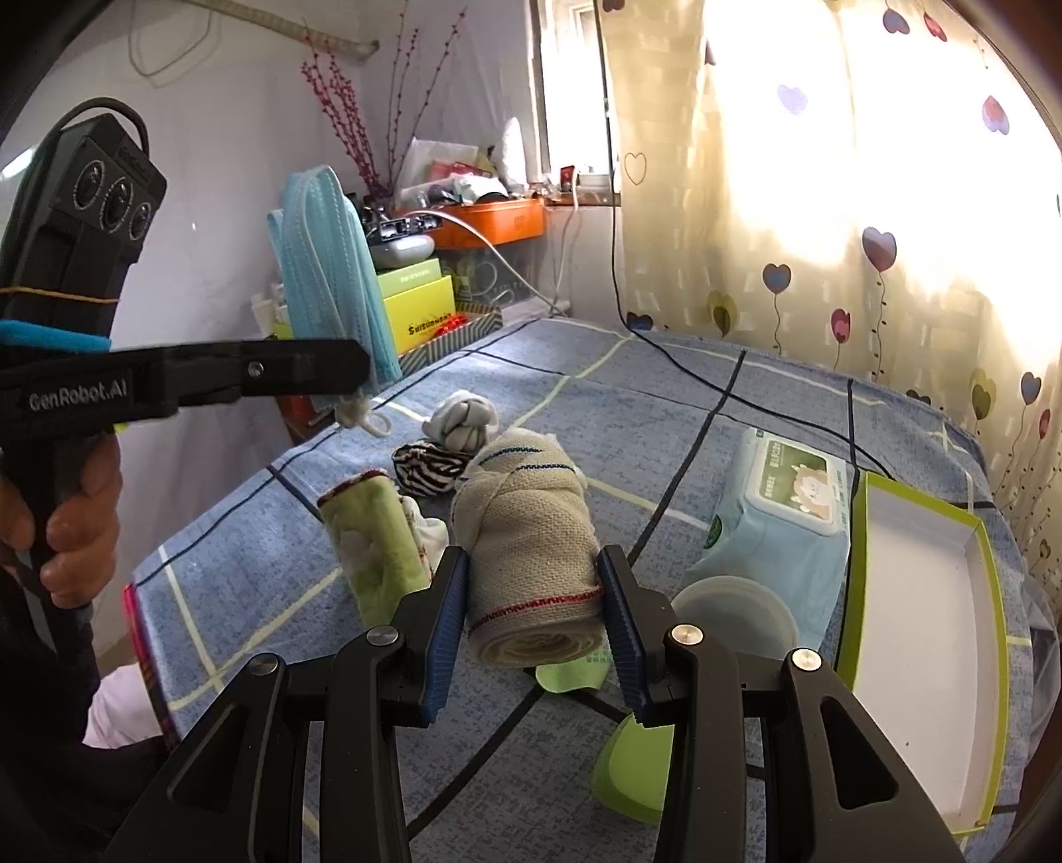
Query: Width across the cream towel at <522, 516>, please.
A. 1.5 inches
B. 15.2 inches
C. 3.2 inches
D. 7.0 inches
Result: A
Query: Say which is nearer to the lens: the cream towel at <522, 516> or the yellow box at <418, 313>.
A. the cream towel
B. the yellow box
Result: A
